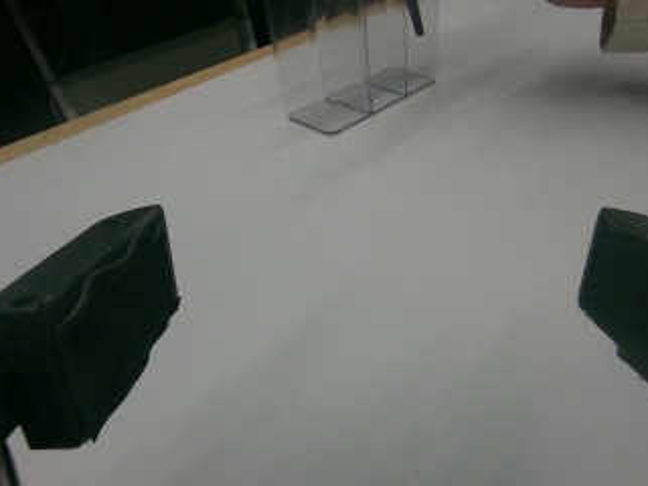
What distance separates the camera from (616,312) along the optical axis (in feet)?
0.253

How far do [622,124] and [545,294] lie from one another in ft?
0.595

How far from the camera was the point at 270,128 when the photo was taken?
0.362 meters

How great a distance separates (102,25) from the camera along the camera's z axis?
5.449 ft

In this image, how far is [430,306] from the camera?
0.656ft

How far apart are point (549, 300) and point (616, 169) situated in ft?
0.406

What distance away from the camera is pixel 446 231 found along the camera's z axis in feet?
0.779

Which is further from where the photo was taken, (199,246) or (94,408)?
(199,246)

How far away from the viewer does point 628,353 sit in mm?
75

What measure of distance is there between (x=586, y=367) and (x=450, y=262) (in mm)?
77

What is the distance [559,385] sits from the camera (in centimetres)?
16.2

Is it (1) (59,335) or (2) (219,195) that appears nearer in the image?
(1) (59,335)

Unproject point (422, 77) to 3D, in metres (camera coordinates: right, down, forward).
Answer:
(0.085, -0.142, 0.374)

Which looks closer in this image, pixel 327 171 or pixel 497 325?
pixel 497 325

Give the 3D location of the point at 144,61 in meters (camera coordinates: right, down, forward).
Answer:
(-0.675, -0.685, 1.688)

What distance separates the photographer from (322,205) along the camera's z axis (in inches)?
10.69

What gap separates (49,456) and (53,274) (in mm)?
143
